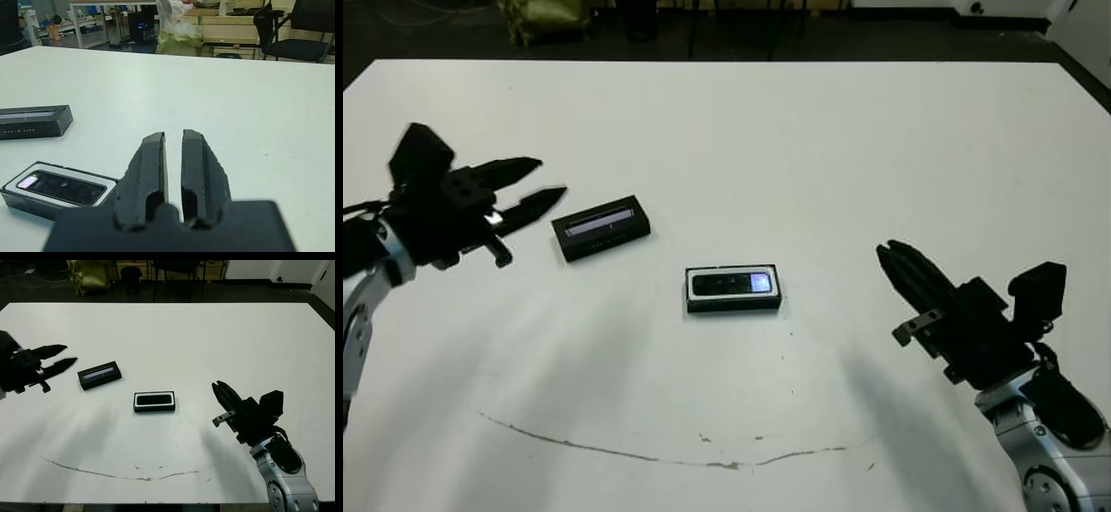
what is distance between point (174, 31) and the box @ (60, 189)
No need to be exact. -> 246 centimetres
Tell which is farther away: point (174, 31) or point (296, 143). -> point (174, 31)
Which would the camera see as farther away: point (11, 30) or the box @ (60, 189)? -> point (11, 30)
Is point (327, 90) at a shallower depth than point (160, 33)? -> yes
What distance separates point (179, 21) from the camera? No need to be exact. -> 251 centimetres
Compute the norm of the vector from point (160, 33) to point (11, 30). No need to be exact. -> 128 centimetres
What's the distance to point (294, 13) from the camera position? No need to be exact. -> 213 centimetres
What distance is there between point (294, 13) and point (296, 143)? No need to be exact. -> 223 centimetres
